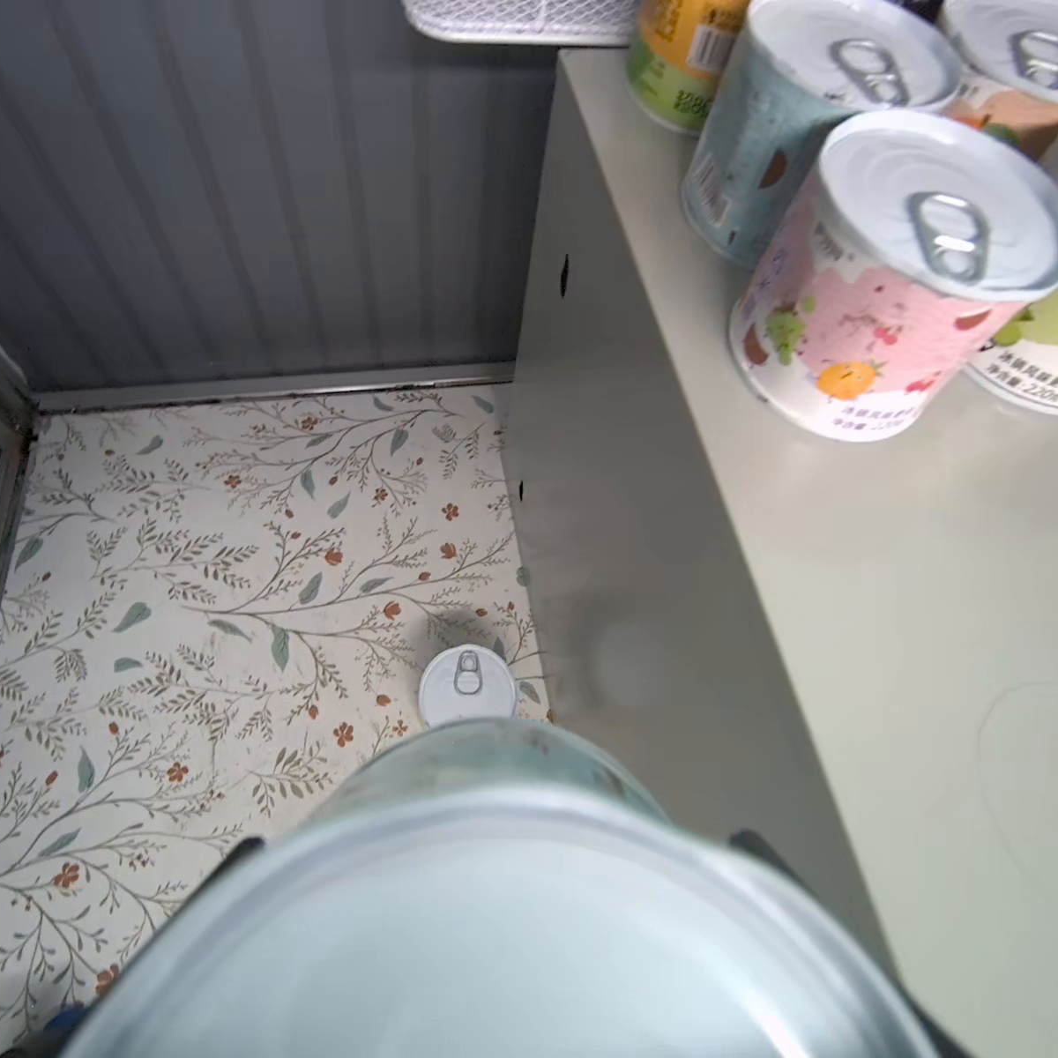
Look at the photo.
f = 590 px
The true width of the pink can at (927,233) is 6.7 cm.
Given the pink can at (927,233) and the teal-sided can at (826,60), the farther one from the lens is the teal-sided can.
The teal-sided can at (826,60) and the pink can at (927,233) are 7.9 cm apart.
